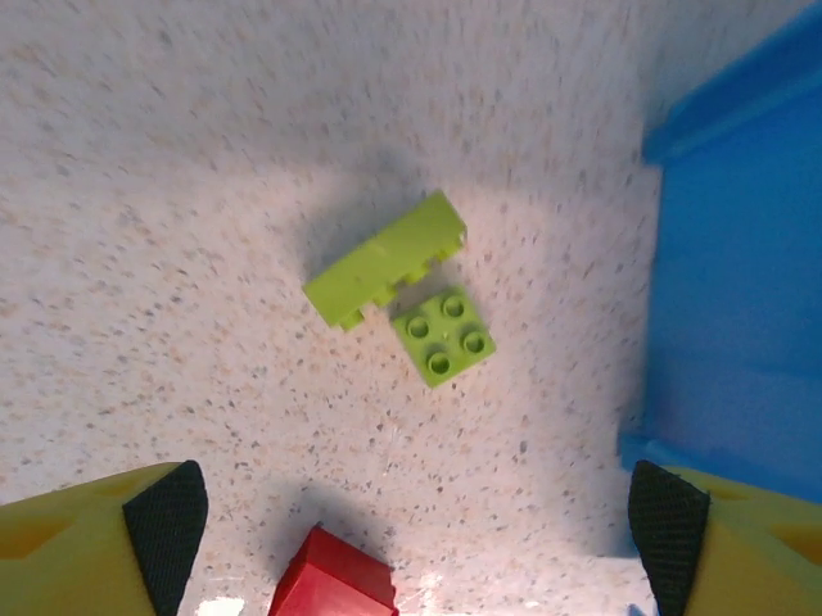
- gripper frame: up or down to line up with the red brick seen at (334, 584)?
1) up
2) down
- 2
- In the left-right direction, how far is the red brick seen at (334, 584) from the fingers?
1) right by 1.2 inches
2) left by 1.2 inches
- 2
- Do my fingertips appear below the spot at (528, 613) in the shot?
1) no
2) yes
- 1
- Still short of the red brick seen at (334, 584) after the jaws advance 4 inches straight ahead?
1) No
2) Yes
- 1
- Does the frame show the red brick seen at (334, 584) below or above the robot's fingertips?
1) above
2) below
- 2
